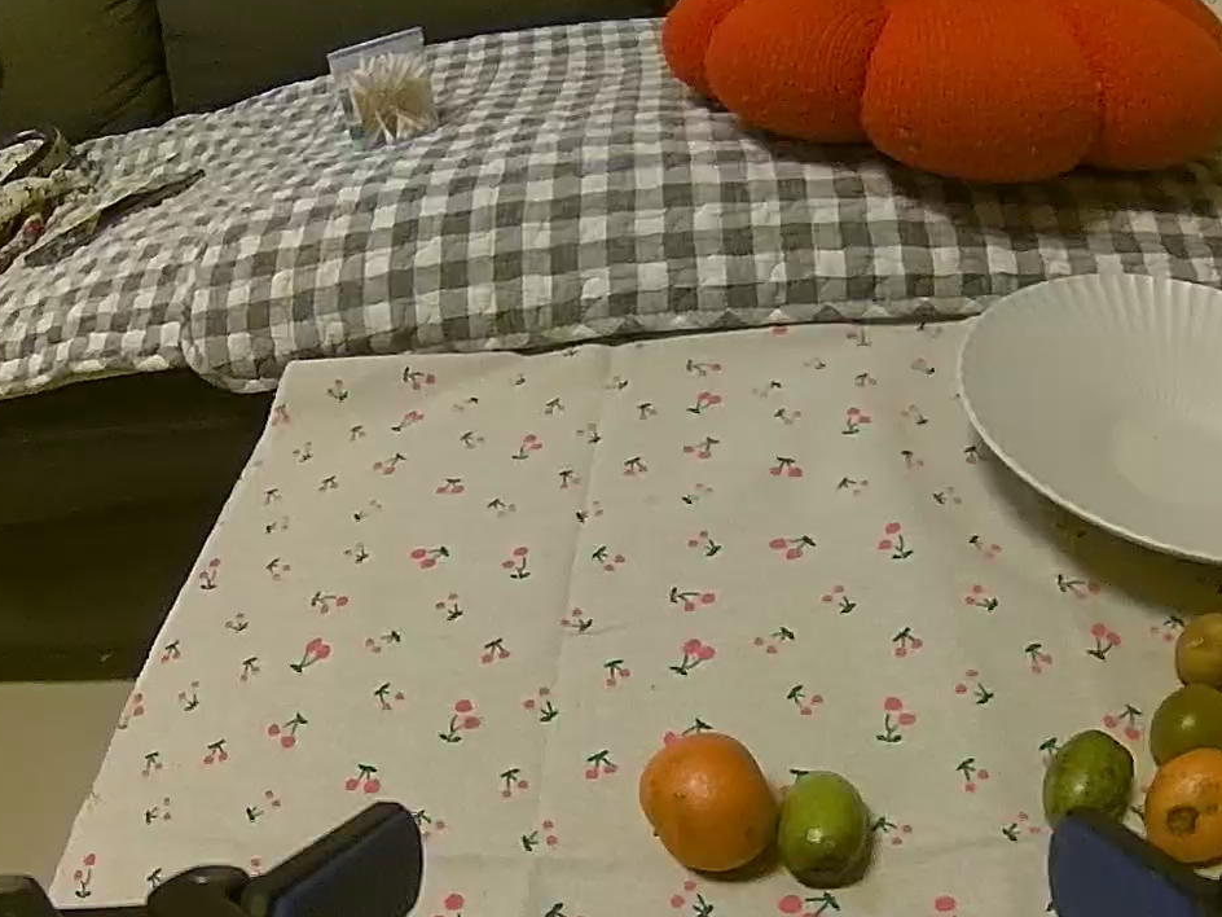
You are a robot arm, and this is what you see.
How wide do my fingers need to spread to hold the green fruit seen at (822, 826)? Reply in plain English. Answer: The green fruit seen at (822, 826): about 3.0 centimeters.
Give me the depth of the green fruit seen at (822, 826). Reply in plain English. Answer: Roughly 27.6 centimeters from the viewpoint.
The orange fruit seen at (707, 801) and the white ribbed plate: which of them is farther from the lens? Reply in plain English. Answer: The white ribbed plate, it's more distant.
